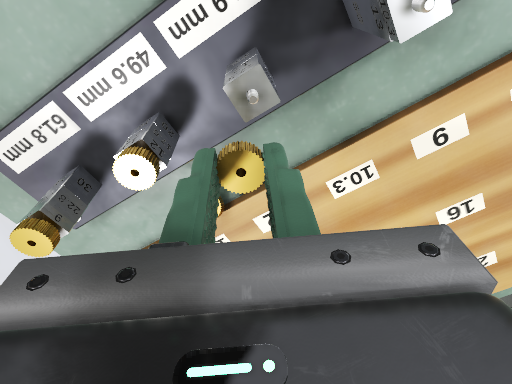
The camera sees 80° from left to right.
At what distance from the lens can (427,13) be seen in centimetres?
13.6

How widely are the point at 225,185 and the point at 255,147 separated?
0.025m

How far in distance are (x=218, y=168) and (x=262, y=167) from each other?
0.073 ft

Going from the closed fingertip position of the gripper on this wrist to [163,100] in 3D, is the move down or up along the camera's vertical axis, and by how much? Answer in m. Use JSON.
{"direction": "up", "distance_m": 0.052}

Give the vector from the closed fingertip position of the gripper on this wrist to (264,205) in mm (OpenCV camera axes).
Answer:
(16, 29, 126)

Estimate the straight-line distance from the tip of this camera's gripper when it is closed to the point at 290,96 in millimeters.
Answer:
92

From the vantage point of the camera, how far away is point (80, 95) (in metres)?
0.221

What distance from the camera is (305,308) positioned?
2.40 inches

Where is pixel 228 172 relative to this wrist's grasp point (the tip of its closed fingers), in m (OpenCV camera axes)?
(-0.006, 0.006, -0.008)

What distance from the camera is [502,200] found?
297 millimetres

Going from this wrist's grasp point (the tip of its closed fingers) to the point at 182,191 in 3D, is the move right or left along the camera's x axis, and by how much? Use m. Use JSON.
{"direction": "left", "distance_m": 0.022}

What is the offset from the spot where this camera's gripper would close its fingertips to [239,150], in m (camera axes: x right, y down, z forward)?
(0.000, -0.004, -0.015)

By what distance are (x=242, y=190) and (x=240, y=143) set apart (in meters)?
0.025

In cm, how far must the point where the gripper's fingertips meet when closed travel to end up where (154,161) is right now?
6.0

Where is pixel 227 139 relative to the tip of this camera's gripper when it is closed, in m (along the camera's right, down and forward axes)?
(-0.016, -0.029, 0.100)

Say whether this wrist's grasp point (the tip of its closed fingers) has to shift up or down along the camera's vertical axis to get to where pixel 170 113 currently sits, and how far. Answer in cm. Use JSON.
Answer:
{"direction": "up", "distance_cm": 4.4}

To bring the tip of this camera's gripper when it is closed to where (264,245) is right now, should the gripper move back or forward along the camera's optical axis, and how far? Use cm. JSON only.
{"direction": "back", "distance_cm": 8.6}

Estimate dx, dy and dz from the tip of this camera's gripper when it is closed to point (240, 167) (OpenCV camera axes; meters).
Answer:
(0.000, 0.004, -0.010)

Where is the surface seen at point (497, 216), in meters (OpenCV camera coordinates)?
(0.244, 0.025, 0.309)

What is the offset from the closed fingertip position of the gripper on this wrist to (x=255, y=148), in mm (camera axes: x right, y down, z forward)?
(8, -6, -7)
